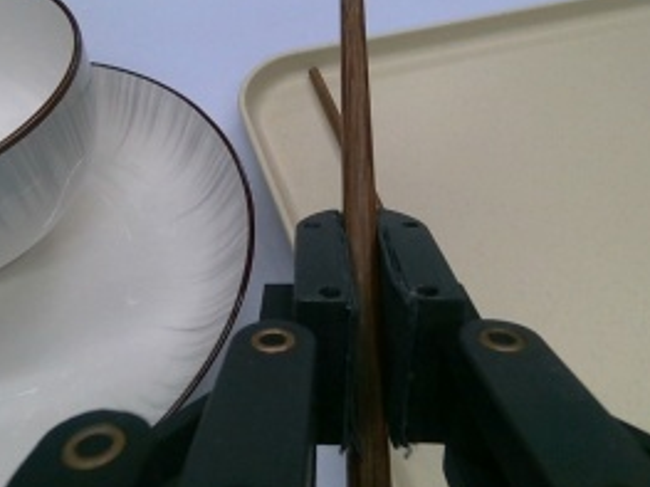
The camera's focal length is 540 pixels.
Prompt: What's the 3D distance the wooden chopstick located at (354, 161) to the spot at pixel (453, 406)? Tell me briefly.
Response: Looks like 5.2 cm.

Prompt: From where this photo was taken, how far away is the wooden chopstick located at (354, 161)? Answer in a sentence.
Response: I'd estimate 10.8 cm.

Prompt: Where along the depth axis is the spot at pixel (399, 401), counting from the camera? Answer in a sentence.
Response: I'd say 8.0 cm.

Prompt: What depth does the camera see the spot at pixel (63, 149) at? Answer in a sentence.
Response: The depth is 14.3 cm.

